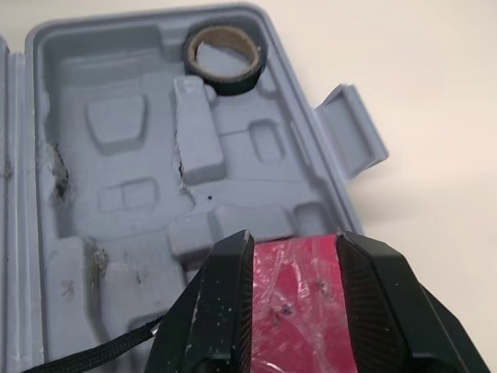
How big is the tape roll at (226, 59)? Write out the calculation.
Real size ≈ 4.3 cm
Endpoints: (190, 34), (257, 80)
Size in pixels = √((257 − 190)² + (80 − 34)²) = 81 px
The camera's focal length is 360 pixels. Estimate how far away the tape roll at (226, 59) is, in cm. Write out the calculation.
Distance = focal length × real size ÷ size in pixels = 360 × 4.3 ÷ 81 = 19.1 cm
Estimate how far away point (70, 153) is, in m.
0.157
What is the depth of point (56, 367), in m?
0.106
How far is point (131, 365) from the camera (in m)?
0.121
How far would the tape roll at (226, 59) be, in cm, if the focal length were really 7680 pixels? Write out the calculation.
Distance = focal length × real size ÷ size in pixels = 7680 × 4.3 ÷ 81 = 407.7 cm
